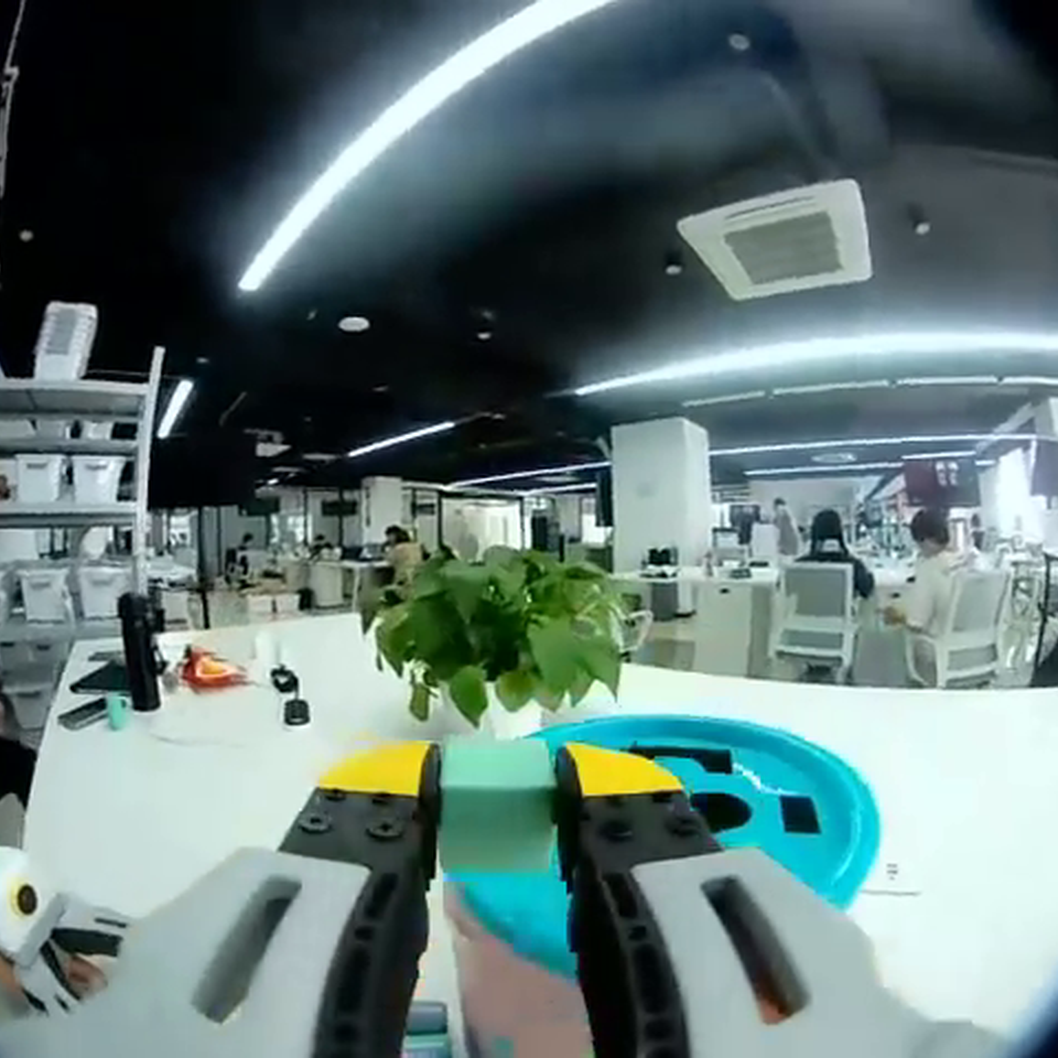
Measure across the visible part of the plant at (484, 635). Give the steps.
Physical size ≈ 33.9 cm
Opposite edges: (377, 656), (619, 609)
Apparent size = √((619 − 377)² + (656 − 609)²) = 247 px
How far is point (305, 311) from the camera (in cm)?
289.0
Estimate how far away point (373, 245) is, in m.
2.236
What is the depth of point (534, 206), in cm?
189.4
